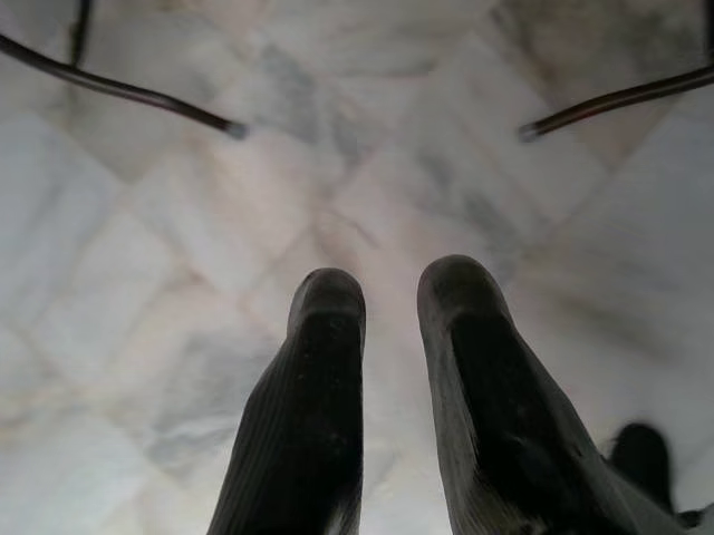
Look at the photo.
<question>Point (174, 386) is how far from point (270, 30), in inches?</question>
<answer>Approximately 24 inches.</answer>
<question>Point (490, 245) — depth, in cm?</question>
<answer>Approximately 68 centimeters.</answer>
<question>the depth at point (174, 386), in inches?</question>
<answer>Approximately 28 inches.</answer>
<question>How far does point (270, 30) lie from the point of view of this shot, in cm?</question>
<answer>Approximately 79 centimeters.</answer>
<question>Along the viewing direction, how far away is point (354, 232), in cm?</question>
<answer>Approximately 69 centimeters.</answer>
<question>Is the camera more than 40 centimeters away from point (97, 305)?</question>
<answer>Yes.</answer>
